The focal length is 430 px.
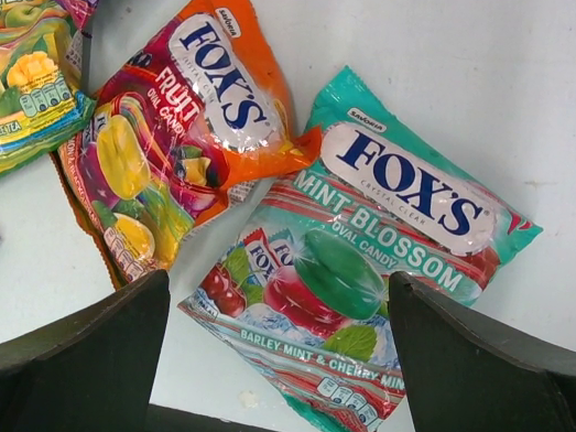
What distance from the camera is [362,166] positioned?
222 millimetres

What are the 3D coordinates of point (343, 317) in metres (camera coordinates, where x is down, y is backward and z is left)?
(0.050, -0.211, -0.027)

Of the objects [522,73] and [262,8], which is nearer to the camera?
[522,73]

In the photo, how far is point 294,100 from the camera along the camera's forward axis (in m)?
0.259

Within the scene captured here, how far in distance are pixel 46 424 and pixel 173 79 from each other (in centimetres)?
19.0

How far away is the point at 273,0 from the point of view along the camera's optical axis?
26.3 centimetres

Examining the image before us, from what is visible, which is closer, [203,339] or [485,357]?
[485,357]

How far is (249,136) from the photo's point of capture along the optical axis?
0.700 feet

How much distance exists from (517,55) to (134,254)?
9.25 inches

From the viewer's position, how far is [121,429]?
10.3cm

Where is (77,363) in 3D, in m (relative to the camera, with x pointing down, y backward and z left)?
(0.029, -0.082, 0.041)

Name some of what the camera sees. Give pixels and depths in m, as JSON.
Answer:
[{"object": "teal bag", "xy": [397, 225], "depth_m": 0.215}]

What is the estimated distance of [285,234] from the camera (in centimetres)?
22.3

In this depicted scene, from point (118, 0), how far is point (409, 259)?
243 millimetres

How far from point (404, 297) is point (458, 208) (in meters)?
0.101

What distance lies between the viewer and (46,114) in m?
0.240

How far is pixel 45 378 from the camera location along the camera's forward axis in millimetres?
71

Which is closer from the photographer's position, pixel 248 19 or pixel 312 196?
pixel 312 196
